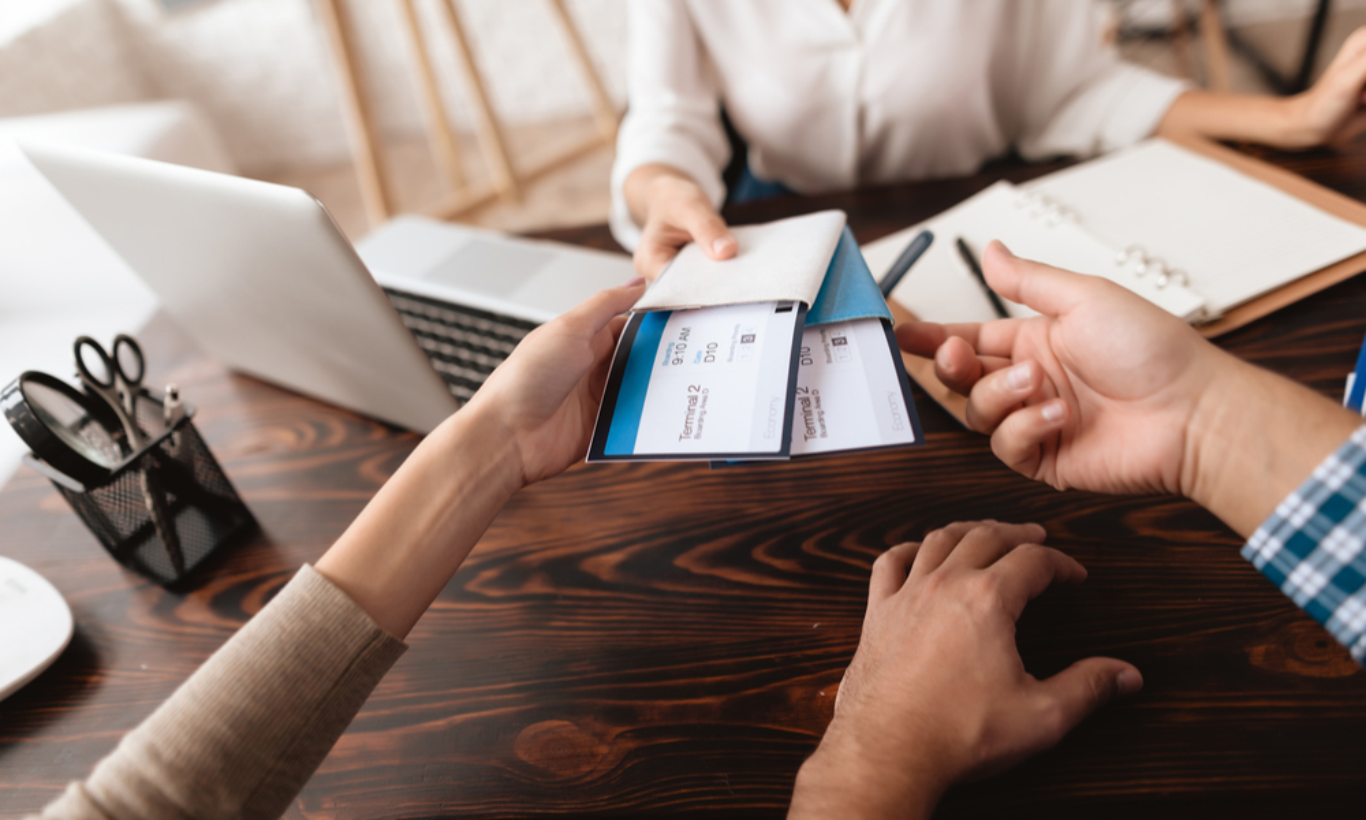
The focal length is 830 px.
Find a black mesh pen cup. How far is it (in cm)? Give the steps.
Pixel: (157, 498)
Edges: (29, 454), (234, 539)
Span in pixels = sqrt((234 - 29)**2 + (539 - 454)**2) = 222 px
True span ~ 11.3 cm
Distance = focal length * true span / span in pixels = 830 * 11.3 / 222 = 42.2 cm
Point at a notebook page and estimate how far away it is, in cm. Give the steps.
Pixel: (1025, 239)
Edges: (863, 250), (1202, 302)
Span in pixels = sqrt((1202 - 863)**2 + (302 - 250)**2) = 343 px
True span ~ 19.5 cm
Distance = focal length * true span / span in pixels = 830 * 19.5 / 343 = 47.2 cm
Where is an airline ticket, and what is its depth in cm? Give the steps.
Pixel: (702, 384)
Edges: (593, 431), (798, 349)
Span in pixels = sqrt((798 - 593)**2 + (431 - 349)**2) = 221 px
True span ~ 9.1 cm
Distance = focal length * true span / span in pixels = 830 * 9.1 / 221 = 34.2 cm
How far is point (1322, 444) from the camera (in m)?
0.318
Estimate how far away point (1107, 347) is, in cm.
35.5
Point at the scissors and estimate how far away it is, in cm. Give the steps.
Pixel: (124, 405)
Edges: (89, 336), (182, 574)
Span in pixels = sqrt((182 - 89)**2 + (574 - 336)**2) = 256 px
True span ~ 13.1 cm
Distance = focal length * true span / span in pixels = 830 * 13.1 / 256 = 42.5 cm
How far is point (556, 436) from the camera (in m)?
0.409
